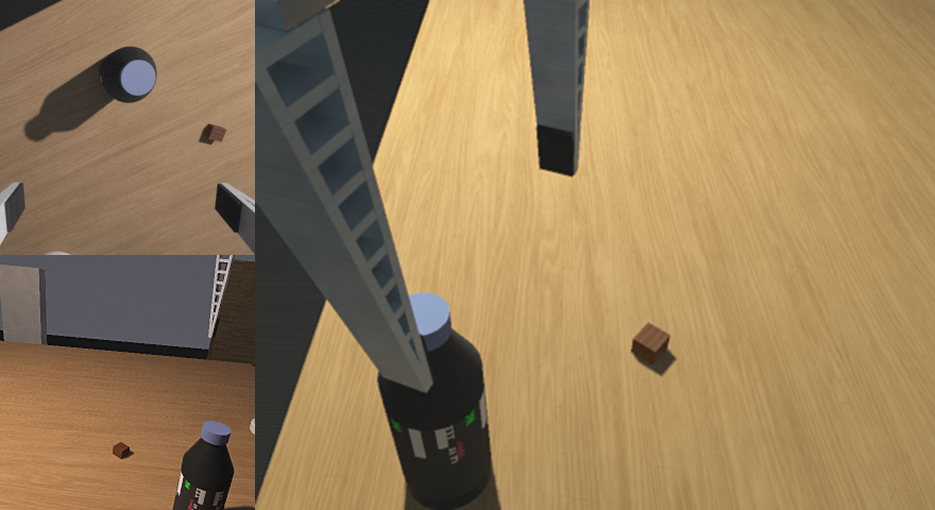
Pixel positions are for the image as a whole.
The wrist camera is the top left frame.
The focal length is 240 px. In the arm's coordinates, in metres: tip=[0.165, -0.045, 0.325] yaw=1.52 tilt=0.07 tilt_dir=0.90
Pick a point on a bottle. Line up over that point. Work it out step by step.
Bottle: at (130, 74)
Where the gripper would land: (101, 112)
Error right in the picture ~ 0.019 m
Error up in the picture ~ 0.064 m
Picture right, in the arm's axes = (cos(yaw), sin(yaw)) = (cos(1.52), sin(1.52)) = (0.051, 0.999)
Picture up, in the arm's axes = (-sin(yaw), cos(yaw)) = (-0.999, 0.051)
Move = error right * picture right + error up * picture up = 0.019 * (0.051, 0.999) + 0.064 * (-0.999, 0.051) = (-0.063, 0.022) m
New position = tip + move = (0.165, -0.045) + (-0.063, 0.022) = (0.102, -0.023) m
Length of the move = sqrt((-0.063)**2 + 0.022**2) = 0.067 m
Lined up already (within 0.02 m)? 0.067 >= 0.02, so no
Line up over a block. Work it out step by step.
Block: at (215, 133)
Where the gripper would land: (101, 112)
Error right in the picture ~ 0.177 m
Error up in the picture ~ -0.031 m
Picture right, in the arm's axes = (cos(yaw), sin(yaw)) = (cos(1.52), sin(1.52)) = (0.051, 0.999)
Picture up, in the arm's axes = (-sin(yaw), cos(yaw)) = (-0.999, 0.051)
Move = error right * picture right + error up * picture up = 0.177 * (0.051, 0.999) + (-0.031) * (-0.999, 0.051) = (0.040, 0.175) m
New position = tip + move = (0.165, -0.045) + (0.040, 0.175) = (0.205, 0.130) m
Length of the move = sqrt(0.040**2 + 0.175**2) = 0.180 m
Lined up already (within 0.02 m)? 0.180 >= 0.02, so no
